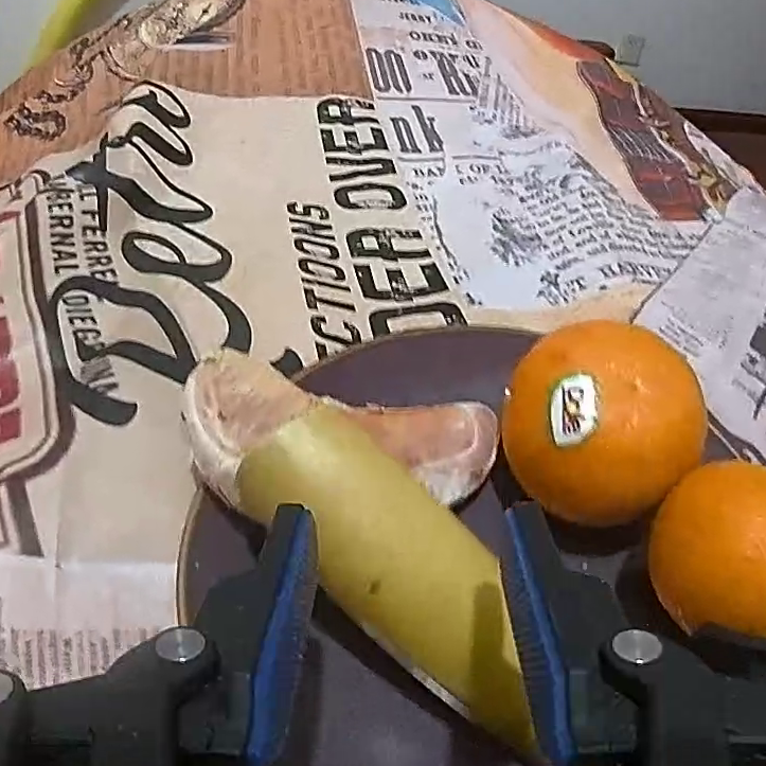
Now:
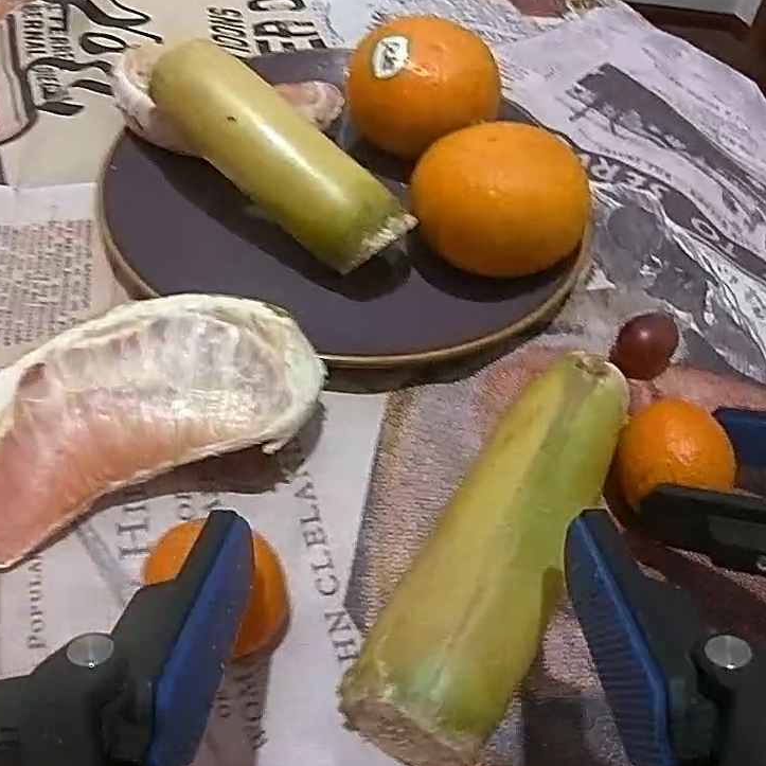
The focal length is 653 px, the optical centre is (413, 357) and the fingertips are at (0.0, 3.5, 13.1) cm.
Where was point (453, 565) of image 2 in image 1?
out of view
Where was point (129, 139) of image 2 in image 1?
[212, 503]
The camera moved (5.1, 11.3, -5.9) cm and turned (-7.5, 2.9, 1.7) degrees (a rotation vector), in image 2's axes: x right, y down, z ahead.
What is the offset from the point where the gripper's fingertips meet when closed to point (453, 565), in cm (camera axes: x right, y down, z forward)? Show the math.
Match in image 1: out of view, so can't triangulate
Depth ≈ 13.6 cm
Right of the camera ≈ 0.9 cm
Down from the camera ≈ 4.5 cm
From the fingertips = (right, down, depth) - fingertips = (0.9, 4.5, 13.6) - (0.0, 3.5, 13.1) = (0.9, 1.0, 0.5) cm
Between the fingers? maybe
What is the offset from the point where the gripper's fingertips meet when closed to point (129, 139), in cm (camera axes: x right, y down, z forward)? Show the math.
Match in image 1: (212, 503)
Lens distortion: too large to triangulate
Depth ≈ 24.4 cm
Right of the camera ≈ -11.9 cm
Down from the camera ≈ -9.1 cm
From the fingertips = (right, down, depth) - fingertips = (-11.9, -9.1, 24.4) - (0.0, 3.5, 13.1) = (-11.9, -12.6, 11.3) cm
Between the fingers? no
